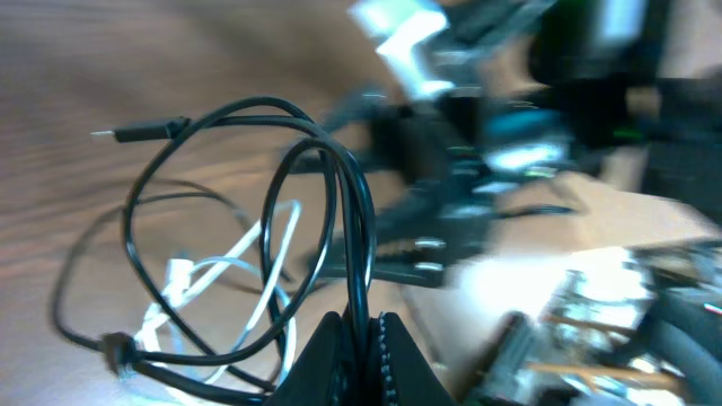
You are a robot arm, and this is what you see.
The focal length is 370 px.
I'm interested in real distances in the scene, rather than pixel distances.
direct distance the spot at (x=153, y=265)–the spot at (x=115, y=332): 0.06 m
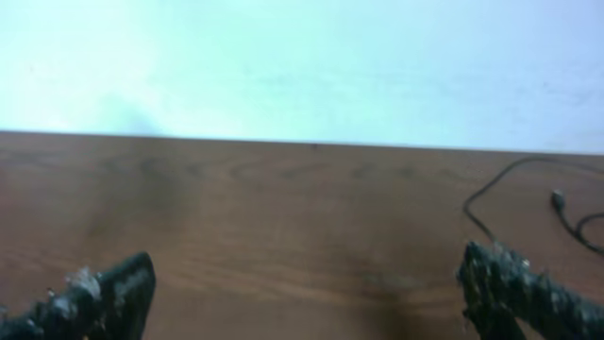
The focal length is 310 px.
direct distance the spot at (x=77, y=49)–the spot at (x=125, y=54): 0.10 m
